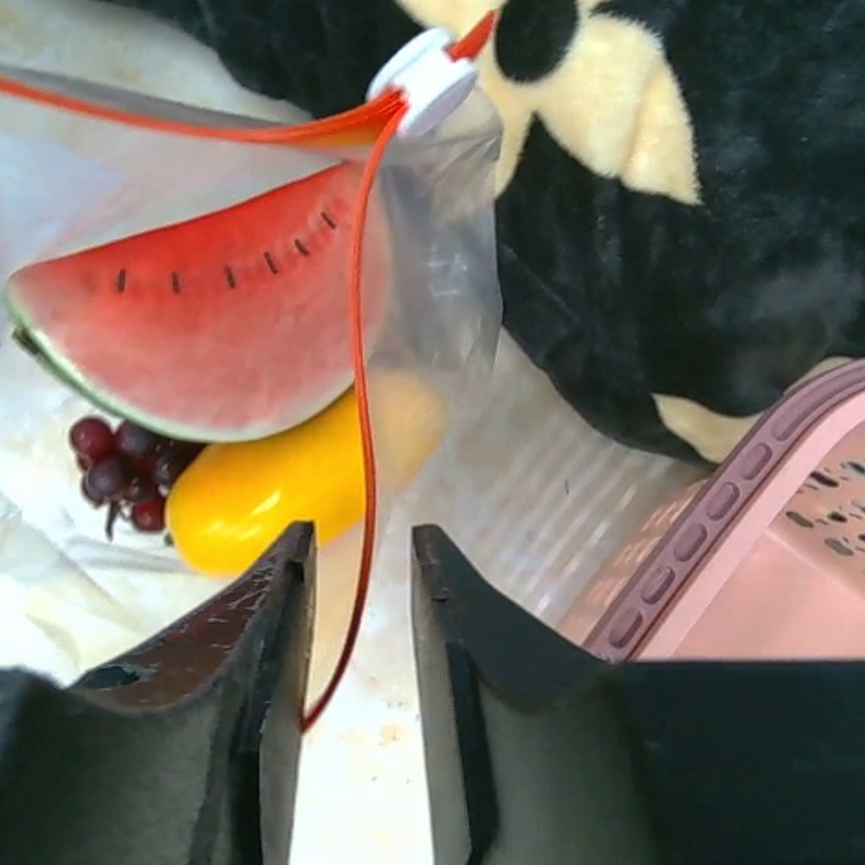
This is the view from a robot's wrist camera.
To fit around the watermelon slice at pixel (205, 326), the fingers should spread 0.074 metres.
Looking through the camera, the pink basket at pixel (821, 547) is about 0.346 metres away.
